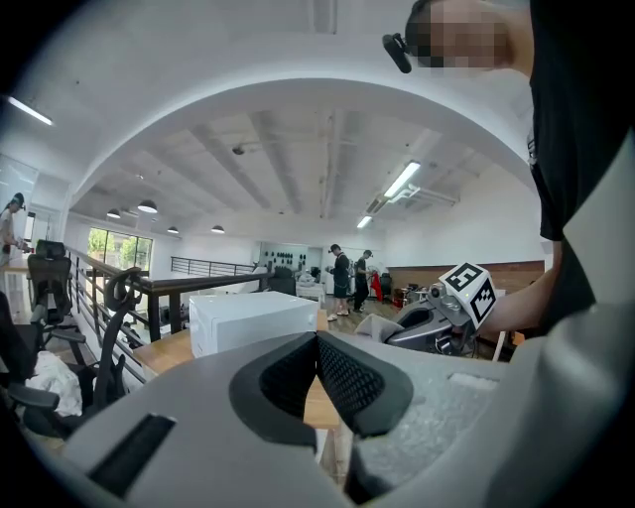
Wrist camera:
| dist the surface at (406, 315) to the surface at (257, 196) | 5.77 m |
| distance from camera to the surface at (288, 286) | 2.41 m |
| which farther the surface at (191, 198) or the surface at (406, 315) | the surface at (191, 198) |
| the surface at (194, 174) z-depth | 3.60 m |
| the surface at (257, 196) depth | 5.01 m |
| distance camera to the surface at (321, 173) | 3.59 m |
